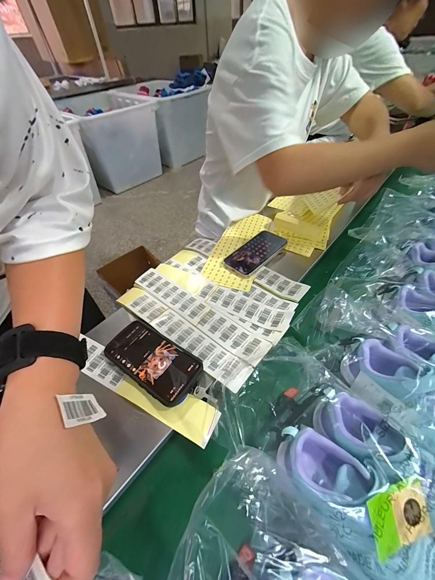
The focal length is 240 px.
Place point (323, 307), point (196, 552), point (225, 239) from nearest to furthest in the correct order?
1. point (196, 552)
2. point (323, 307)
3. point (225, 239)

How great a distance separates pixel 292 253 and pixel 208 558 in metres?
0.540

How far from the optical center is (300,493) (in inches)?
11.20

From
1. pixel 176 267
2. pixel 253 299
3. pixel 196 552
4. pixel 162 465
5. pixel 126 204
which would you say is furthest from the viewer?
pixel 126 204

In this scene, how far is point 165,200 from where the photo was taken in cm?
217.8

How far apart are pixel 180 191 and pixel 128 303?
6.632 feet

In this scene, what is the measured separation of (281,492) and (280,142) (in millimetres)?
508

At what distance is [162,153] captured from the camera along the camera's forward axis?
235.5cm

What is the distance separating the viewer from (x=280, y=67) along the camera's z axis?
0.414 meters

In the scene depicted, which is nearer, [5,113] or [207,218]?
[5,113]

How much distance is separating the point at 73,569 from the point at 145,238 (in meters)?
1.723

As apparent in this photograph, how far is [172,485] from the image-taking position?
0.316 metres

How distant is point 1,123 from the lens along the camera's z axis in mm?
173

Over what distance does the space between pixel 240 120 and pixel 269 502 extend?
2.004 ft

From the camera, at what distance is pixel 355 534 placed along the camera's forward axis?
246 millimetres

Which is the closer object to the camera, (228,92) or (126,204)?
(228,92)

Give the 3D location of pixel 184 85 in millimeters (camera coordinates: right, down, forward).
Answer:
(-290, -1802, 2144)

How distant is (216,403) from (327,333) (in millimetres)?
225

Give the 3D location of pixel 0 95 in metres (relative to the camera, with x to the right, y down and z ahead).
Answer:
(-0.149, -0.134, 0.167)

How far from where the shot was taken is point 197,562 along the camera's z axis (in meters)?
0.229

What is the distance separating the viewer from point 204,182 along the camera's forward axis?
0.693 metres

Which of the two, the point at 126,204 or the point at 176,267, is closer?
the point at 176,267

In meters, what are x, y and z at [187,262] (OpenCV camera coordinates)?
(-0.068, -0.062, 0.555)
